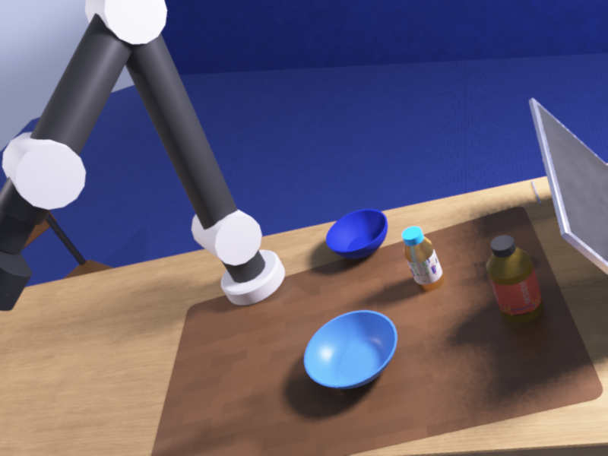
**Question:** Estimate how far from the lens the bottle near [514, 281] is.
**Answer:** Roughly 85.8 centimetres.

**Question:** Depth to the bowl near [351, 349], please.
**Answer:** 98.4 centimetres from the camera.

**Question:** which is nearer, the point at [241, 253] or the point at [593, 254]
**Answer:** The point at [593, 254] is nearer the lens.

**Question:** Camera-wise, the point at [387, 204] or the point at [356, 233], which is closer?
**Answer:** The point at [356, 233], by the look of it.

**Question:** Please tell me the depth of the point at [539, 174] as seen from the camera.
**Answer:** Depth: 269.0 centimetres.

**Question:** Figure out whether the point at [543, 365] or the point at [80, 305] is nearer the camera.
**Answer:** The point at [543, 365], by the look of it.

